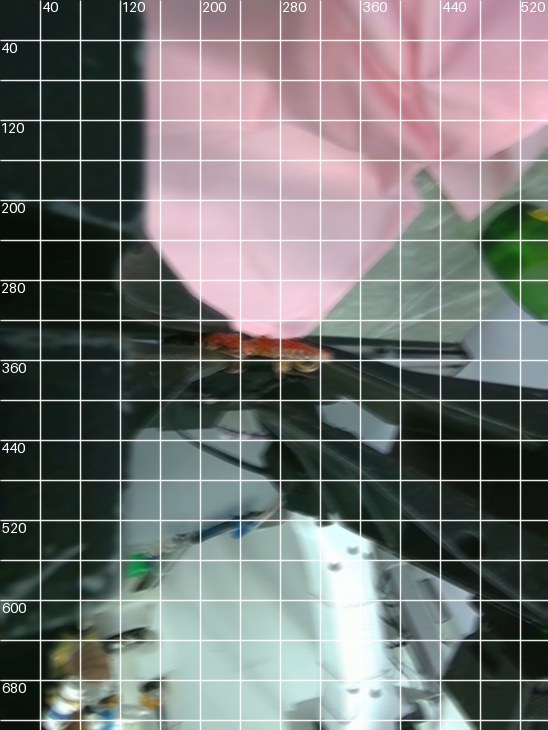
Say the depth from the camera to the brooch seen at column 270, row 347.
128mm
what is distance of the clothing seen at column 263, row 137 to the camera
264mm
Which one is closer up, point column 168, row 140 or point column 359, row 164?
point column 168, row 140
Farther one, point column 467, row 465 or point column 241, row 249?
point column 241, row 249
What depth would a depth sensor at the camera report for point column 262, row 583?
1357mm
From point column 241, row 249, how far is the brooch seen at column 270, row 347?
214mm
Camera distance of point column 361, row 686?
378mm
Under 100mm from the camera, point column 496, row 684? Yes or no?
no
